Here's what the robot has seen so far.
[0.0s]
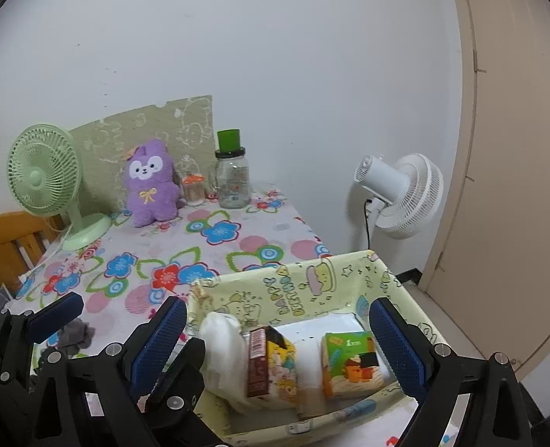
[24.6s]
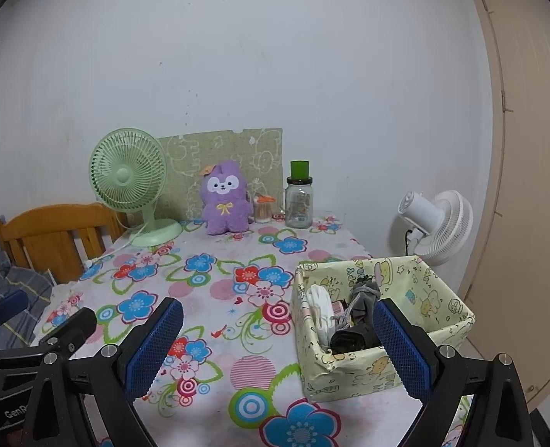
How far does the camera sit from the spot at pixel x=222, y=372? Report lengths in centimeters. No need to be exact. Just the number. 26
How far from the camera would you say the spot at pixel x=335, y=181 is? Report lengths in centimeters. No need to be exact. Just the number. 79
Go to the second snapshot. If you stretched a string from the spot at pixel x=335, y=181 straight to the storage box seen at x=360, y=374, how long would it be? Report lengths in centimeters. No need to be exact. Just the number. 69
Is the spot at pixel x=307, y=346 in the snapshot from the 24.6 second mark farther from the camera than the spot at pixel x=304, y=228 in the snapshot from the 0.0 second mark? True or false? False
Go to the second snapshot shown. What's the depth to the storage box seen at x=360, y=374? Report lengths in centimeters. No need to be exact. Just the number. 18
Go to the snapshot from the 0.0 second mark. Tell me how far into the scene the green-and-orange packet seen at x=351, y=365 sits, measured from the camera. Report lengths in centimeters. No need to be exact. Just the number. 19
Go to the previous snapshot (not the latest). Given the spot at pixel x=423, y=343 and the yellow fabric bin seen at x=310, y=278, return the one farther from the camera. yellow fabric bin seen at x=310, y=278
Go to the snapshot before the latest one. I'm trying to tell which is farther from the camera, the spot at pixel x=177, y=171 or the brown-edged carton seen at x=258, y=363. spot at pixel x=177, y=171
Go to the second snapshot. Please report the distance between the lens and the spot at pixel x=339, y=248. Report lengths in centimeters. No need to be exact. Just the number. 56
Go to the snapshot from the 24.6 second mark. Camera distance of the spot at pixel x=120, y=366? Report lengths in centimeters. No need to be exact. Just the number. 6
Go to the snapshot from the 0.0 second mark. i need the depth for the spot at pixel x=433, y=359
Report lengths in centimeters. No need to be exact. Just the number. 6
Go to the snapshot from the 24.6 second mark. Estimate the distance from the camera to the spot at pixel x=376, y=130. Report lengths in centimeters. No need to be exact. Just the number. 74
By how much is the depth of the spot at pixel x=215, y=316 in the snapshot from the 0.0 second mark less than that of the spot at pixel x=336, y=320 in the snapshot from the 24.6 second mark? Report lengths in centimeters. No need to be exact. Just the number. 4
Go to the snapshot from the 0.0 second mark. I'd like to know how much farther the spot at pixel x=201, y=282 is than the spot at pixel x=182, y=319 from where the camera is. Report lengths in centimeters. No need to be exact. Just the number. 11
